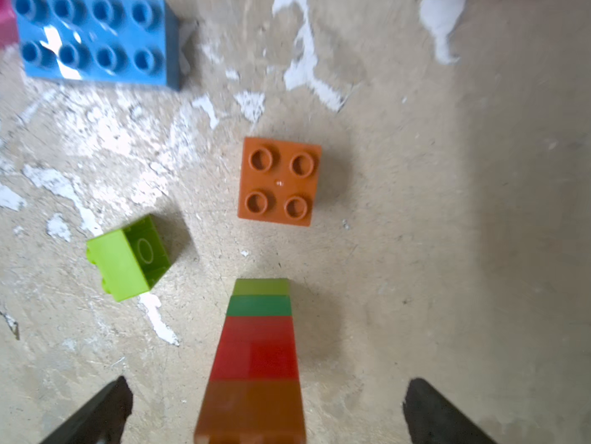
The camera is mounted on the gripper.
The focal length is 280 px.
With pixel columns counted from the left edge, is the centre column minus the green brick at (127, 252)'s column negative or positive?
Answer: positive
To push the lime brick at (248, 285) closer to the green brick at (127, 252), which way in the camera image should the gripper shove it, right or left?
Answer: left
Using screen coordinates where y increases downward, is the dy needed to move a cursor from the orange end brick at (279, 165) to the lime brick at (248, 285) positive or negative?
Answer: positive
